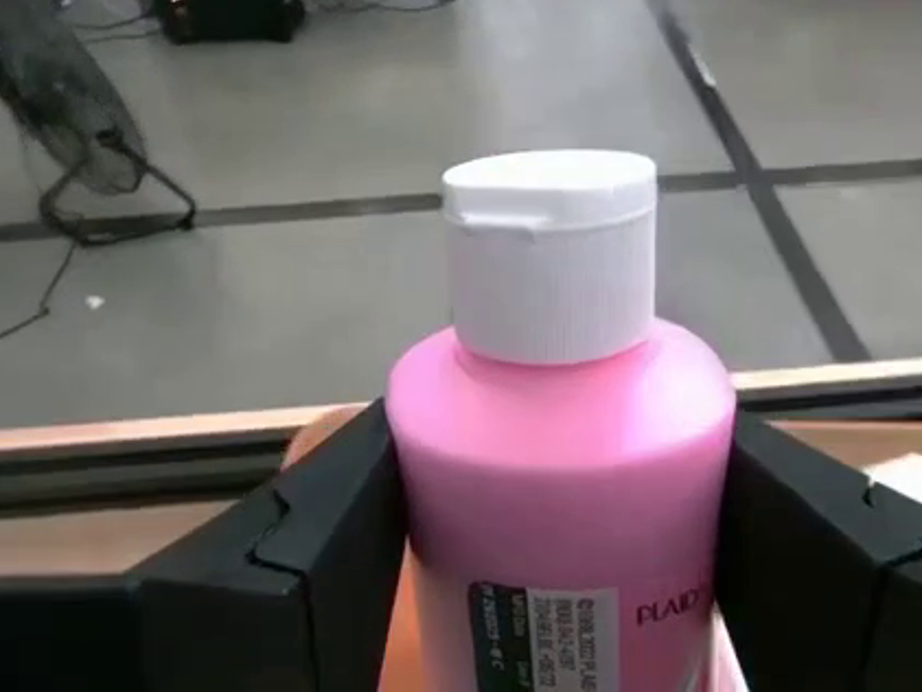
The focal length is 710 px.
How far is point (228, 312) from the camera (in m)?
1.560
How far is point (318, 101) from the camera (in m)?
2.211
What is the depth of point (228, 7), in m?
2.446
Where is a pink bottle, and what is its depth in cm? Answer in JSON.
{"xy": [557, 491], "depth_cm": 8.0}
